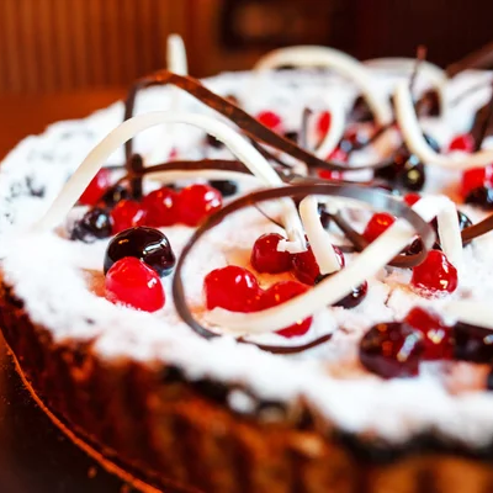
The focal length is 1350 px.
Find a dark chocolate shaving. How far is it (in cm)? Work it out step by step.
Location: (282, 194)
Endpoints: (171, 285), (396, 199)
Size in the image = sqrt((396 - 171)^2 + (285 - 199)^2) = 241 px
True size: about 4.8 cm
Distance from the camera = focal length * true size / size in the image = 1350 * 4.8 / 241 = 26.9 cm
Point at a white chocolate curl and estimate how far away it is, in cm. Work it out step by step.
Location: (163, 118)
Endpoints: (79, 165), (274, 170)
Size in the image = sqrt((274 - 79)^2 + (170 - 165)^2) = 195 px
True size: about 4.5 cm
Distance from the camera = focal length * true size / size in the image = 1350 * 4.5 / 195 = 31.2 cm
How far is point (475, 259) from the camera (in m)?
0.32
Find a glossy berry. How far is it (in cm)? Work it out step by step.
Location: (142, 249)
Endpoints: (109, 244), (173, 254)
Size in the image = sqrt((173 - 109)^2 + (254 - 244)^2) = 65 px
True size: about 1.5 cm
Distance from the camera = focal length * true size / size in the image = 1350 * 1.5 / 65 = 31.2 cm
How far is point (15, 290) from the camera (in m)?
0.28
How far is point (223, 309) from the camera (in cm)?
29.4
